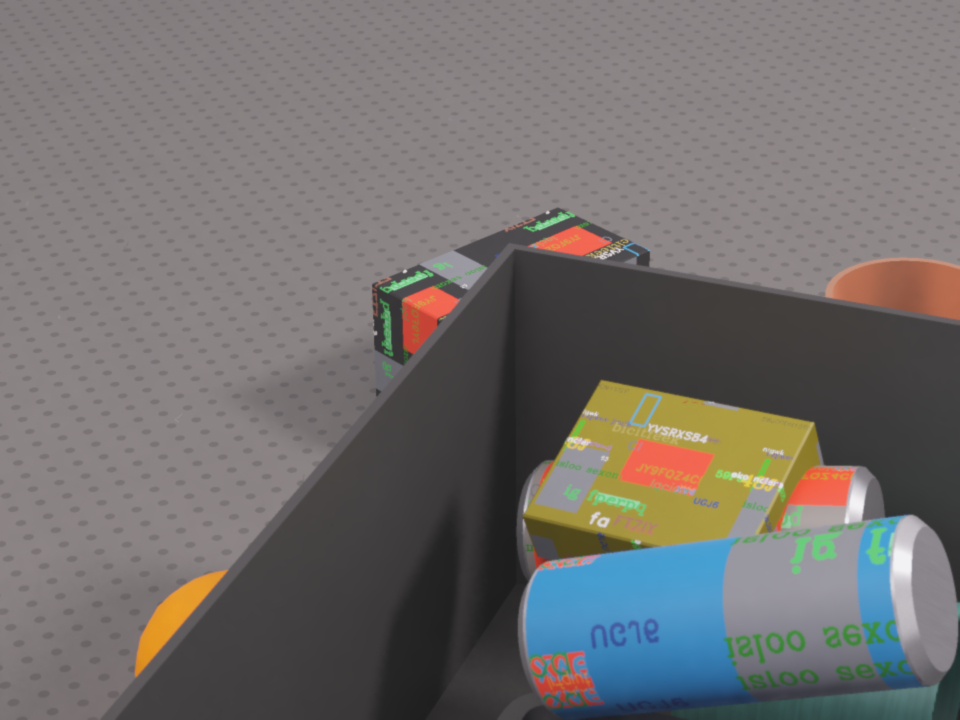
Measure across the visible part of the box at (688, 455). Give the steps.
Actual size ≈ 10.2 cm
Endpoints: (546, 474), (817, 439)
Size in the image = sqrt((817 - 546)^2 + (474 - 439)^2) = 273 px
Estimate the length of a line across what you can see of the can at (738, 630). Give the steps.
Actual size ≈ 5.2 cm
Endpoints: (727, 538), (747, 702)
Size in the image = sqrt((747 - 727)^2 + (702 - 538)^2) = 165 px
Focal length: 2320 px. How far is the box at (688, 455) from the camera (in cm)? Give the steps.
Depth = focal length * actual size / size in the image = 2320 * 10.2 / 273 = 86.7 cm
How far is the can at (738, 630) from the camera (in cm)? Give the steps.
Depth = focal length * actual size / size in the image = 2320 * 5.2 / 165 = 73.1 cm
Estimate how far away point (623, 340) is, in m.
0.954
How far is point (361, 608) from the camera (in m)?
0.862
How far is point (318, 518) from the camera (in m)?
0.808
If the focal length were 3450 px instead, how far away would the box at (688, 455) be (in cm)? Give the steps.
Depth = focal length * actual size / size in the image = 3450 * 10.2 / 273 = 128.9 cm
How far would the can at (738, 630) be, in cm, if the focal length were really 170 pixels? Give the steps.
Depth = focal length * actual size / size in the image = 170 * 5.2 / 165 = 5.4 cm
